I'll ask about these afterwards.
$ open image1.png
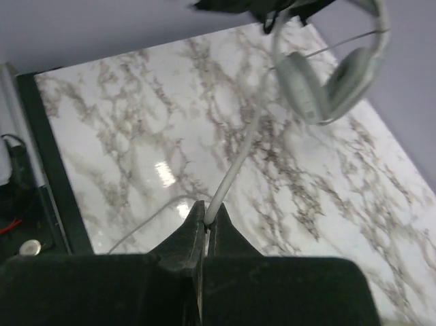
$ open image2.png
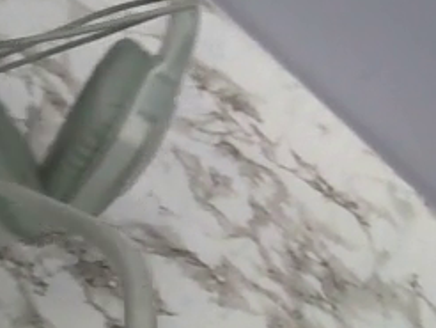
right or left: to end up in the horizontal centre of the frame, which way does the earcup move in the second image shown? right
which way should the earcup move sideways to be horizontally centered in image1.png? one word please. left
